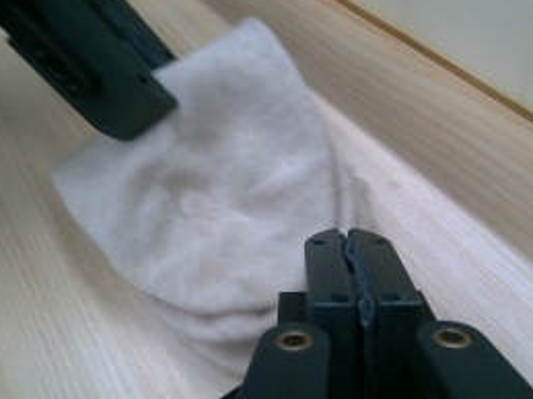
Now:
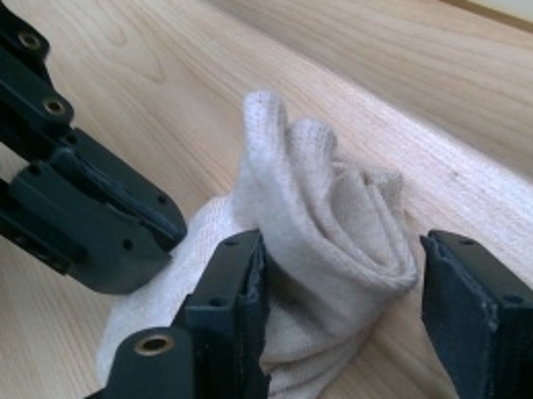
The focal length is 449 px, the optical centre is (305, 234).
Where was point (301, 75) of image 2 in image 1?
hidden
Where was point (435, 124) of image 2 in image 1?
[383, 141]
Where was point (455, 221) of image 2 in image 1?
[389, 220]
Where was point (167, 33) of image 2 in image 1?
[149, 14]
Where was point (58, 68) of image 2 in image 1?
hidden
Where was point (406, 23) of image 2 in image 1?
[370, 53]
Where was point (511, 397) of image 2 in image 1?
on the gripper
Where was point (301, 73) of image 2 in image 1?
hidden
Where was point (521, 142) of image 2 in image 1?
[449, 168]
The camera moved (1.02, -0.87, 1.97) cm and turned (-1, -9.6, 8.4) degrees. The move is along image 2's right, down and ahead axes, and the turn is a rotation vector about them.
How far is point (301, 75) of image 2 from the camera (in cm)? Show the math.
Match in image 1: hidden, so can't triangulate
Estimated depth ≈ 17.0 cm
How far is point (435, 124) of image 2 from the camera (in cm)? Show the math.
Match in image 1: (383, 141)
Lens distortion: small
Corrected for the turn = (383, 141) rotated by (1, 9.6, -8.4) degrees = (448, 112)
Parallax in x = 448 − 435 = 13 px
Pixels from centre = 448 − 305 = 143 px
Depth = (focal length × move right − pixels from centre × move ahead) / parallax = (449 × 1.02 − 143 × 1.97) / 13 = (457.98 − 281.71) / 13 = 176.27 / 13 = 13.6 cm
